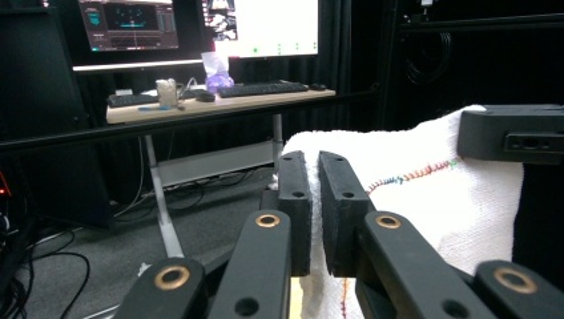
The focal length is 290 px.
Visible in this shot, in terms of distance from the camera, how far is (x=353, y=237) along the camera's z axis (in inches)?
3.04

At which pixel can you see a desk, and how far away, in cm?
(220, 101), 124.4 cm

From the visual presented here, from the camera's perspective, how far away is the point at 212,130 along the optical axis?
1.986m

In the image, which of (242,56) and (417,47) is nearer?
(417,47)

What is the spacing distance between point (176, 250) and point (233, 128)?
949 millimetres

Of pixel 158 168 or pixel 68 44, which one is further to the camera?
pixel 158 168

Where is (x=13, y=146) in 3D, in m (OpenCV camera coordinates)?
(-0.719, -0.033, 0.770)

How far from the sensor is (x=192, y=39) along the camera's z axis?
4.664 ft

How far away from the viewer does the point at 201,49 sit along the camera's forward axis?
1.440m

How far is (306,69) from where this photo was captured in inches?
86.90

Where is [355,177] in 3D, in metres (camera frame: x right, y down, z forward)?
(0.022, 0.005, 0.086)

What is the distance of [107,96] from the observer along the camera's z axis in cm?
166.1

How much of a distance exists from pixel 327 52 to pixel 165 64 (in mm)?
1332

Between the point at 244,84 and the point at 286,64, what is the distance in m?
0.641

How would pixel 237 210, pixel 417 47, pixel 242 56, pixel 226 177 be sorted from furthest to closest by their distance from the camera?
pixel 226 177
pixel 237 210
pixel 242 56
pixel 417 47

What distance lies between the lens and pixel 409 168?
12.0 centimetres

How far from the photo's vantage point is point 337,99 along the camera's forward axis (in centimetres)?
128.6

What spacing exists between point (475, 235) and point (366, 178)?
53 mm
